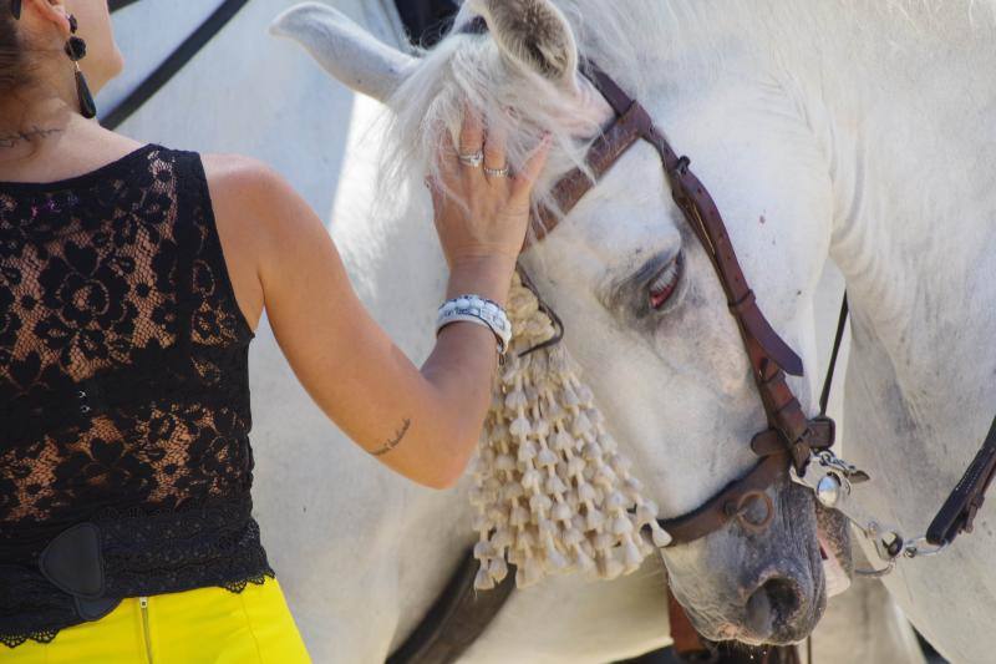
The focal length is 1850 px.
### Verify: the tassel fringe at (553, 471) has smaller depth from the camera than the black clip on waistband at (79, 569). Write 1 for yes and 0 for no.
0

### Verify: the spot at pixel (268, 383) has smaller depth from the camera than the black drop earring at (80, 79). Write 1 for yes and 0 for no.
0

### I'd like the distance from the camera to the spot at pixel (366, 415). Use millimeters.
1536 millimeters

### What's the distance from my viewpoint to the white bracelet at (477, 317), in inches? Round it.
64 inches

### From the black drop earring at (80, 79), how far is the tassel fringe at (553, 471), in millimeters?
641 millimeters

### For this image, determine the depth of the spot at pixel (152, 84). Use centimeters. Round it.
207 centimeters

